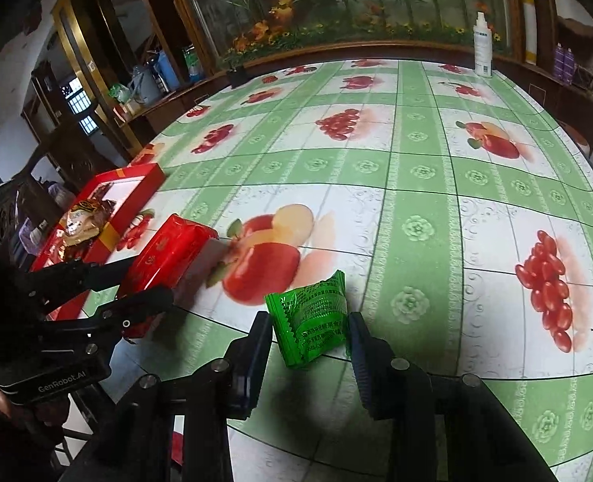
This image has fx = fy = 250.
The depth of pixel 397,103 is 295 millimetres.
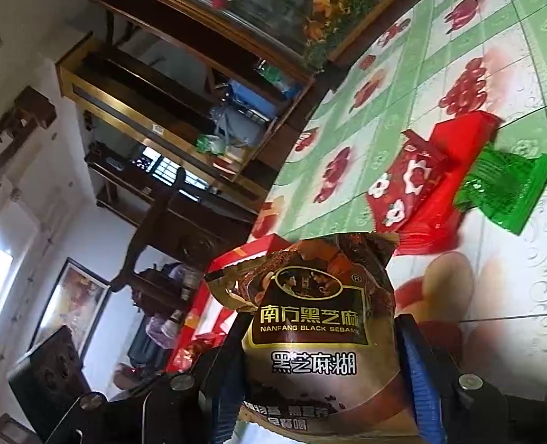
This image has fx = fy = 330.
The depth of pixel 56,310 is 4135 millimetres.
